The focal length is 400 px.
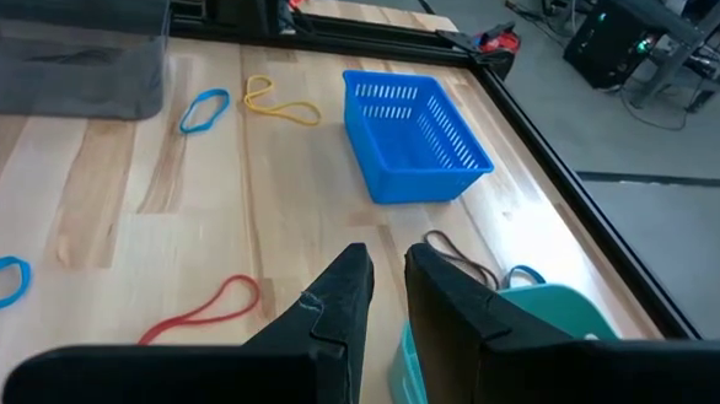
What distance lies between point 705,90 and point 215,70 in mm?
3846

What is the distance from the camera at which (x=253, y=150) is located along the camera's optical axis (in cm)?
38.5

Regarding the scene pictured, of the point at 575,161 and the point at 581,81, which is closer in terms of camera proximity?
the point at 575,161

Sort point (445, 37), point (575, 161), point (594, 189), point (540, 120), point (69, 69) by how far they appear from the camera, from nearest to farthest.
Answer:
1. point (69, 69)
2. point (445, 37)
3. point (594, 189)
4. point (575, 161)
5. point (540, 120)

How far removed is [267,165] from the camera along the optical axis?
37.7cm

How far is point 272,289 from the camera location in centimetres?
29.5

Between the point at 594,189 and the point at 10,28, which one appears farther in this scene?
the point at 594,189

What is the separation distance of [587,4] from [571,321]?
13.246 ft

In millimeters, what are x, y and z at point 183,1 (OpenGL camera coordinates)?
(-228, 259, -506)

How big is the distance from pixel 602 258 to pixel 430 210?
185 mm

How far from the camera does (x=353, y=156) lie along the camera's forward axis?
41.6 cm

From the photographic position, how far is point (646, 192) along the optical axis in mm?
2078

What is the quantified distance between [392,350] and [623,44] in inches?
126.96

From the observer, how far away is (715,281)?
1723 millimetres

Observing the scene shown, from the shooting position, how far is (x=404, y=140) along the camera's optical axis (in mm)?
453

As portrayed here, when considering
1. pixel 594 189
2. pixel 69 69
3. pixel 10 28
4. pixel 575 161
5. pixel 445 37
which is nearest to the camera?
pixel 69 69

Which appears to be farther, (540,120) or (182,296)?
(540,120)

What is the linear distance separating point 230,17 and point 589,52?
3.20 m

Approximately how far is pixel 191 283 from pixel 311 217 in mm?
111

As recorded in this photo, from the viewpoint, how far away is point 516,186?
0.45 meters

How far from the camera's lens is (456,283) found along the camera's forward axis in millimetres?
81

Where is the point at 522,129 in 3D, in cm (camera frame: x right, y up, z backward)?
(21.3, 9.5, -52.3)

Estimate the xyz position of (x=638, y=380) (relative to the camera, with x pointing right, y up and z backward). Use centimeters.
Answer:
(2.5, -1.6, -3.6)
